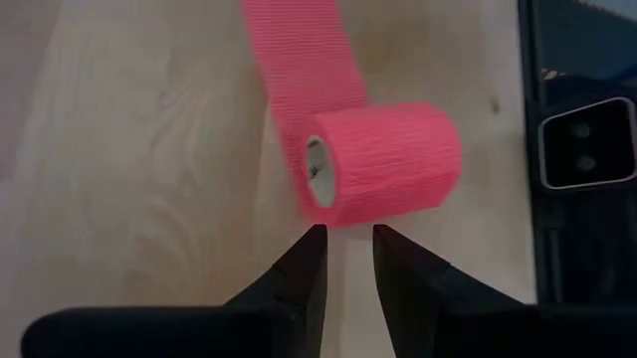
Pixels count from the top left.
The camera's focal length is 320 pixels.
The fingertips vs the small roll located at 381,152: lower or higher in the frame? Lower
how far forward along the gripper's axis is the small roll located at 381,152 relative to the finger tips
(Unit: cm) Approximately 1.4 centimeters
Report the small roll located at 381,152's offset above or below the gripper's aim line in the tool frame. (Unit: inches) Up: 1.0 inches
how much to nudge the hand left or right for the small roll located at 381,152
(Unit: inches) Right: 0.4 inches
